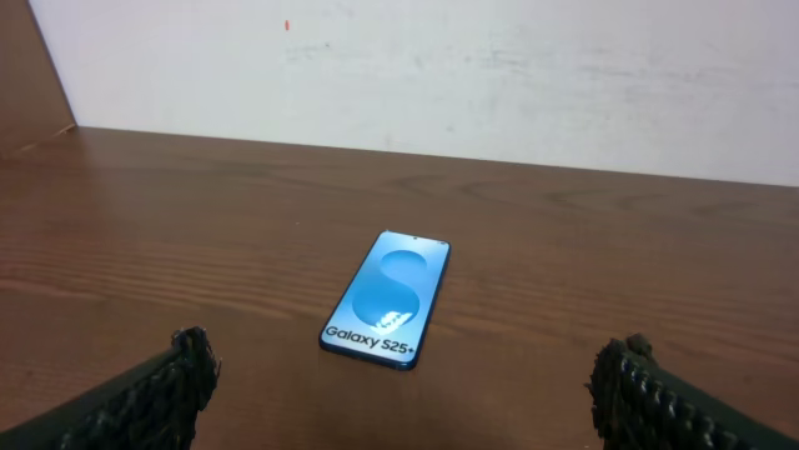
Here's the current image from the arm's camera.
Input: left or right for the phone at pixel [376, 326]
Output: Left.
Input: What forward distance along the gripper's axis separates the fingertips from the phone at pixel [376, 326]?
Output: 17.3 cm.
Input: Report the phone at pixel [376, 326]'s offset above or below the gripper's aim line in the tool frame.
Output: 13.3 cm down.
